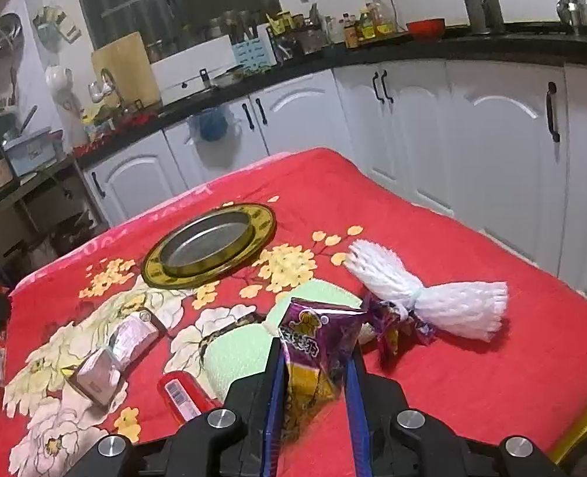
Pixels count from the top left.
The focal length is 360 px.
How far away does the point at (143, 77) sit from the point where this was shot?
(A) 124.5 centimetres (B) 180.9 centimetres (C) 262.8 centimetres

B

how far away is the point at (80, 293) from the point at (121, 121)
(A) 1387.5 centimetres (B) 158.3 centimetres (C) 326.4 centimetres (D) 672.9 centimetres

B

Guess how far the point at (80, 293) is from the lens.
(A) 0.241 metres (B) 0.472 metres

B

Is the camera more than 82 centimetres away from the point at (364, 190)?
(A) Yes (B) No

B

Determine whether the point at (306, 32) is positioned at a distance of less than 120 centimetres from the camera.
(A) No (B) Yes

A

